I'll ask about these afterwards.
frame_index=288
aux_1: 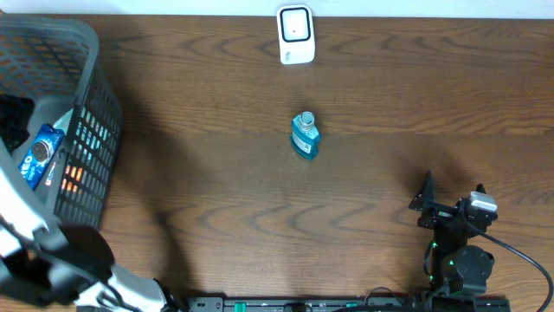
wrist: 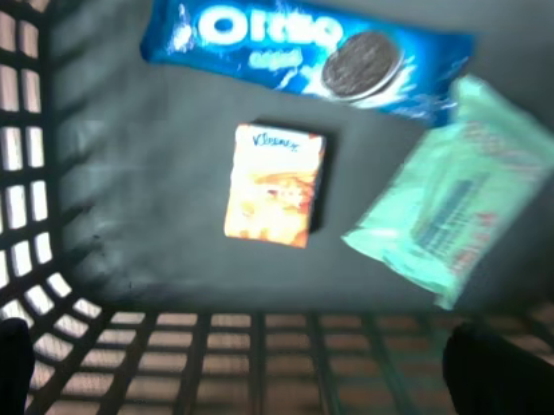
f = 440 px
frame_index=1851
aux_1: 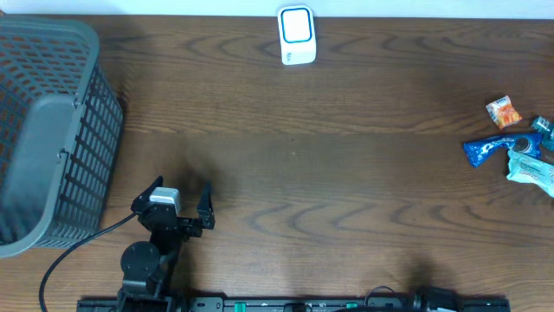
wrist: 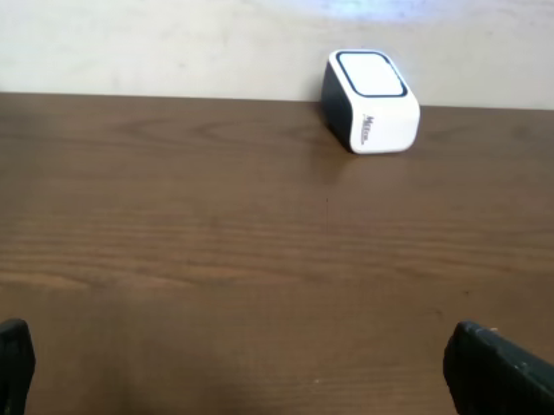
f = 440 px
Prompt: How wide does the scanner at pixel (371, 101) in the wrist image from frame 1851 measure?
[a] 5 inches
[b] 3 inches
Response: a

